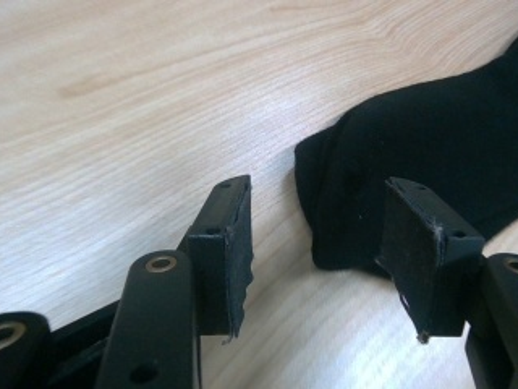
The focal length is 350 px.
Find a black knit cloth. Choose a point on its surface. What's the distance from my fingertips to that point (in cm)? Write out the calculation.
Where the fingertips would meet: at (316, 218), depth ~ 11.4 cm
Black knit cloth: at (509, 132), depth ~ 19.0 cm
Ahead = object depth - fingertip depth = 19.0 - 11.4 = 7.6 cm
Right of the fingertips ~ 11.2 cm
Down from the fingertips ~ -4.2 cm
Distance = sqrt(ahead**2 + right**2 + down**2) = sqrt(7.6**2 + 11.2**2 + (-4.2)**2) = 14.2 cm
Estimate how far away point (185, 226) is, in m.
0.139
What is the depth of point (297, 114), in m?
0.173
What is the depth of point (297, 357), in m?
0.128
